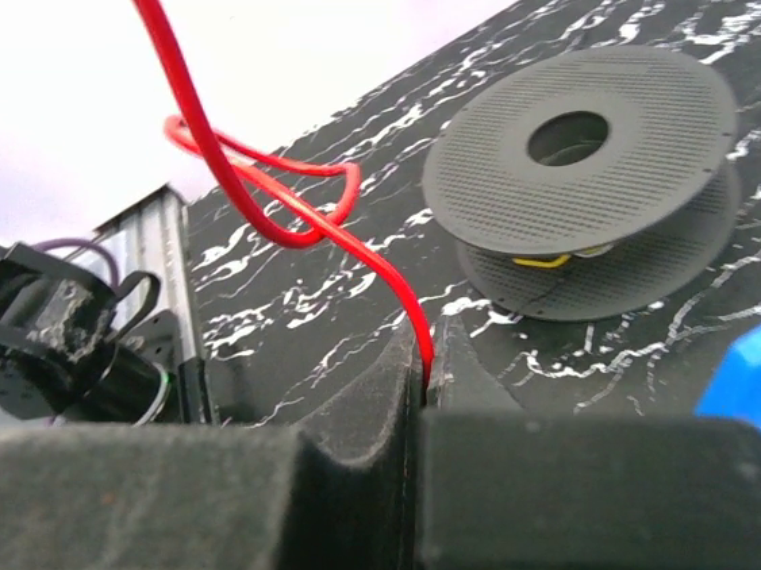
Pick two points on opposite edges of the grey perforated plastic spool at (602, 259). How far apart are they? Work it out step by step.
True size ≈ 16.5 cm
Endpoints: (485, 295), (735, 220)
Size in pixels = √((735 - 485)² + (295 - 220)²) = 261 px
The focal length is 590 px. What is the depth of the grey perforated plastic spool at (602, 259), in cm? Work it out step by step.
Distance = focal length × true size / size in pixels = 590 × 16.5 / 261 = 37.3 cm
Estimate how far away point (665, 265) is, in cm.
36.0
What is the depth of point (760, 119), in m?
0.416
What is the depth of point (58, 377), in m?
0.353
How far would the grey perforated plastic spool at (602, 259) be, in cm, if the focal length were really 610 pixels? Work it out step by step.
Distance = focal length × true size / size in pixels = 610 × 16.5 / 261 = 38.6 cm
